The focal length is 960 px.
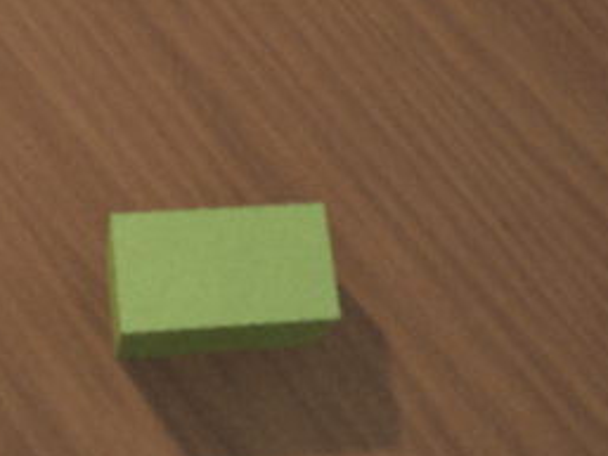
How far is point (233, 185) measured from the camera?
9.63 inches

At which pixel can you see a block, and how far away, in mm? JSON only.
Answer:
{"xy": [221, 279], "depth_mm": 209}

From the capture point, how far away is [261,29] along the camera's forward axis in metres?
0.262

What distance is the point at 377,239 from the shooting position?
0.249 m

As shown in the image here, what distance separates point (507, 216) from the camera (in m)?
0.260

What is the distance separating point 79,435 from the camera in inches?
8.39

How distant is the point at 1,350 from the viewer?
0.216 metres
